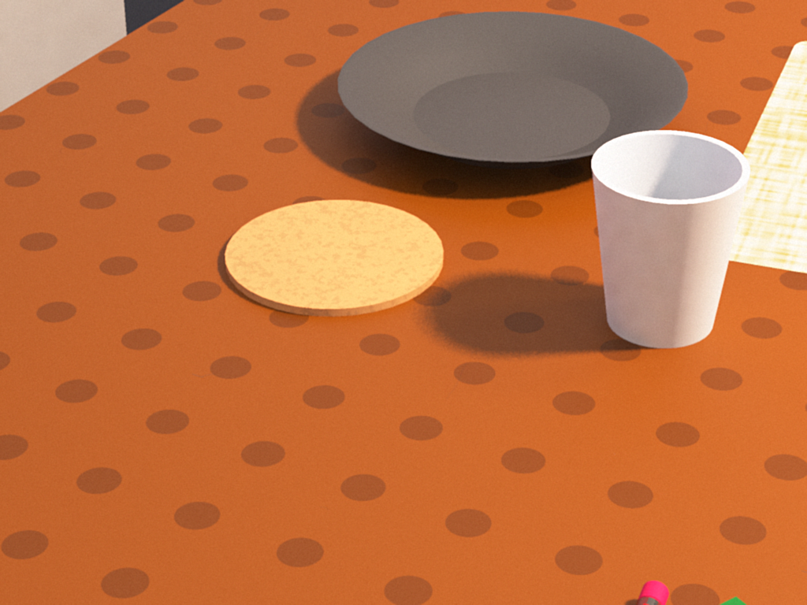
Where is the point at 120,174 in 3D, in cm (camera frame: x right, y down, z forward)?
(-14.4, -6.5, 105.8)

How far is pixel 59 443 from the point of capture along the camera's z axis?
85.5 cm

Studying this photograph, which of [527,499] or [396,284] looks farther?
[396,284]

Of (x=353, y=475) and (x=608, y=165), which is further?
(x=608, y=165)

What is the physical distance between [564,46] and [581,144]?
10.2 cm

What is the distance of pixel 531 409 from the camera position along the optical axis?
0.87 m

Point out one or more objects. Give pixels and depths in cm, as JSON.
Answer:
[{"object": "cup", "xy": [666, 238], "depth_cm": 87.7}]

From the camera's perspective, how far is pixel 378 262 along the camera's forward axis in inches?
38.27

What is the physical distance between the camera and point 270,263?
3.189ft

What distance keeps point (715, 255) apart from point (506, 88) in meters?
0.27

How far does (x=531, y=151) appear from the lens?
3.504 ft

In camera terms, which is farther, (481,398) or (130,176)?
(130,176)

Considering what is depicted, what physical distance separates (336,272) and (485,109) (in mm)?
186

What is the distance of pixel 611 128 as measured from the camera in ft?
3.57

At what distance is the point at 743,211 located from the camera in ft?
3.35

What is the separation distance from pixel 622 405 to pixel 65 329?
252 mm

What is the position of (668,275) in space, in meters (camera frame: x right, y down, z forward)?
(0.114, -0.012, 0.889)

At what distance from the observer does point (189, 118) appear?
3.650ft
